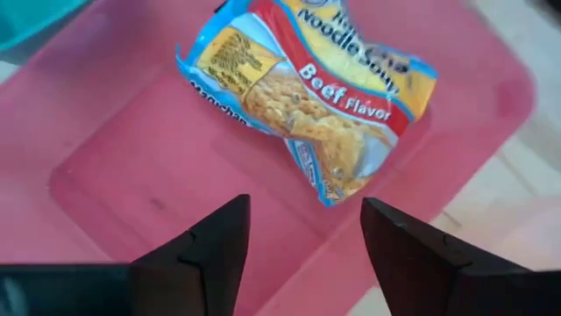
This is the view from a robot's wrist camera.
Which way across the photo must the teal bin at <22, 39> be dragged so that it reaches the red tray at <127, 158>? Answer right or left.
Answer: right
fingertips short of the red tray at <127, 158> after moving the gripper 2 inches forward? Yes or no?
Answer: yes
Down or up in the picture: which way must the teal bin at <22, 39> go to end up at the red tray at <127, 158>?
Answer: down
